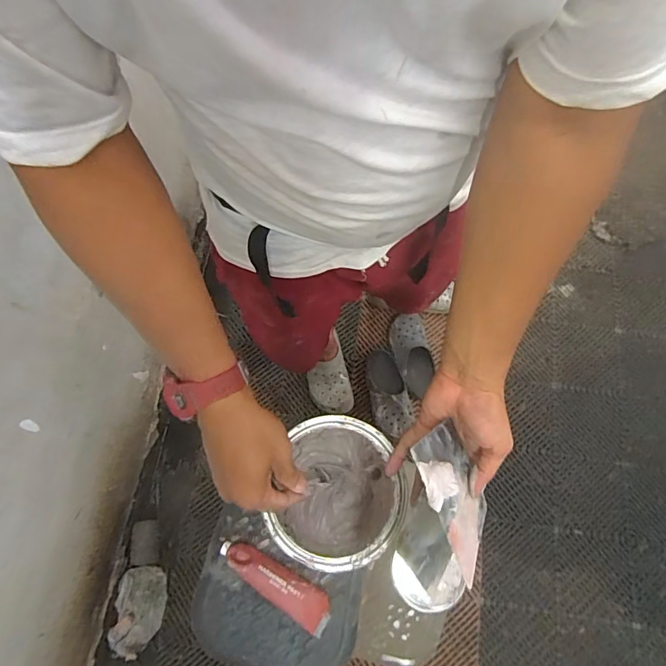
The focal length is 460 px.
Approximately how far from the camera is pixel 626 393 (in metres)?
1.421

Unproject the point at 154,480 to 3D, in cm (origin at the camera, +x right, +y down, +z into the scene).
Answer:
(-56.3, 46.5, 144.4)

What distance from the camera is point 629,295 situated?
1.508m

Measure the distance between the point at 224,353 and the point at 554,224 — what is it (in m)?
0.285

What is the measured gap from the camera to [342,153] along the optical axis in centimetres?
33.0

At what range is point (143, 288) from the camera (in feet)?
1.149

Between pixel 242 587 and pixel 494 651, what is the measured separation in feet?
2.837

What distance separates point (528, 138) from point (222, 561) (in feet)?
2.154

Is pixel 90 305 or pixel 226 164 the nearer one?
pixel 226 164

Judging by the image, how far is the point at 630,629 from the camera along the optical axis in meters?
1.198

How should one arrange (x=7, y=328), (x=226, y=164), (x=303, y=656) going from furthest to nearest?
(x=7, y=328) > (x=303, y=656) > (x=226, y=164)

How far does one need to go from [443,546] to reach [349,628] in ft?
0.819

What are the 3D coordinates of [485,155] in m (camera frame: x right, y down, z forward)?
(0.114, -0.133, 0.343)

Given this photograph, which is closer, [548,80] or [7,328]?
[548,80]

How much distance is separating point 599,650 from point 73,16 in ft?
5.192

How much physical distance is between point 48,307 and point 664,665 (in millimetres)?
1641

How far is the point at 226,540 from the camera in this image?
2.194ft

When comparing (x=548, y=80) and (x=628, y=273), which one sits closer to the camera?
(x=548, y=80)

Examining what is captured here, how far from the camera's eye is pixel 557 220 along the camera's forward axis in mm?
340

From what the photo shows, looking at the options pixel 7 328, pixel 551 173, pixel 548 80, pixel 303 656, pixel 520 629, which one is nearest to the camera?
pixel 548 80

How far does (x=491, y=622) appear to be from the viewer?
1184 millimetres

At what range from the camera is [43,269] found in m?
0.748

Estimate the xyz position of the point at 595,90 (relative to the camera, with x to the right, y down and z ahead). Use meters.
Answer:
(0.157, -0.145, 0.274)
